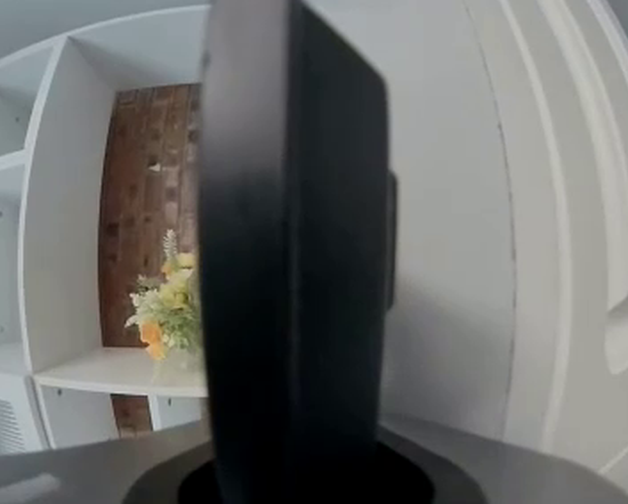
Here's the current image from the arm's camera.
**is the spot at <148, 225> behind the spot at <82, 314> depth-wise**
Yes.

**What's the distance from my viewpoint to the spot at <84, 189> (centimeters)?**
51.1

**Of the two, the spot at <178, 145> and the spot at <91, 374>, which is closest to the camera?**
spot at <91, 374>

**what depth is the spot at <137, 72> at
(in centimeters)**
54.3

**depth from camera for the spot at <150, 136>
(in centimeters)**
67.4

